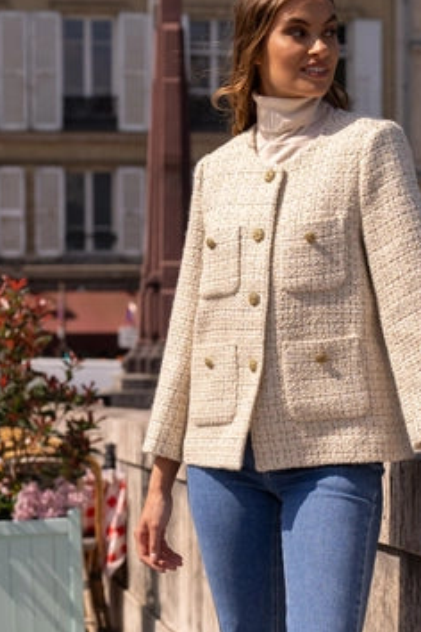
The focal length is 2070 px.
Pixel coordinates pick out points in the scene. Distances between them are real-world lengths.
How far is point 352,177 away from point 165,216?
9371 mm

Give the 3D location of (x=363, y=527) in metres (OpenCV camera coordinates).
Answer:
(0.29, 0.40, 3.92)

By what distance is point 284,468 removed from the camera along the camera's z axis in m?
3.98

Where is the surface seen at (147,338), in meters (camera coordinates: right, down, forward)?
(-0.43, 0.15, 14.18)

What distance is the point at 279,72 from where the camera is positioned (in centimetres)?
418

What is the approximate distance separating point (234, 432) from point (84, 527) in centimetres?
635

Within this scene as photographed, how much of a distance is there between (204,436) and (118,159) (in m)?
39.3

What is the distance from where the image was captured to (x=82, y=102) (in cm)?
4352

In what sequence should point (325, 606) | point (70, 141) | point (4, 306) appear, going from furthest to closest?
point (70, 141) > point (4, 306) > point (325, 606)

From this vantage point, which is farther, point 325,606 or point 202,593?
point 202,593

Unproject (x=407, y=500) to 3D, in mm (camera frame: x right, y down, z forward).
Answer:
(417, 390, 4354)

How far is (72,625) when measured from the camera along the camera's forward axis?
8.76 metres

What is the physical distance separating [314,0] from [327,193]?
0.41 metres

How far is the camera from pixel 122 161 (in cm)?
4319

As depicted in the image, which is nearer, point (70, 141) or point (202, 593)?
point (202, 593)

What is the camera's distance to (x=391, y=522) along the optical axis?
4.48 metres

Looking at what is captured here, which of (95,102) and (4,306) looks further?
(95,102)

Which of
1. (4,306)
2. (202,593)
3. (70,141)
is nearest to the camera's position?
(202,593)

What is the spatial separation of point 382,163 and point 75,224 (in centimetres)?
3893

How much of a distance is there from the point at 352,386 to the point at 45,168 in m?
39.2

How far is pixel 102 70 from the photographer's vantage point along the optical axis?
43.8 metres

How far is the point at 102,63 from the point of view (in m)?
43.8

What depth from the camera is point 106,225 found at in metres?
42.9
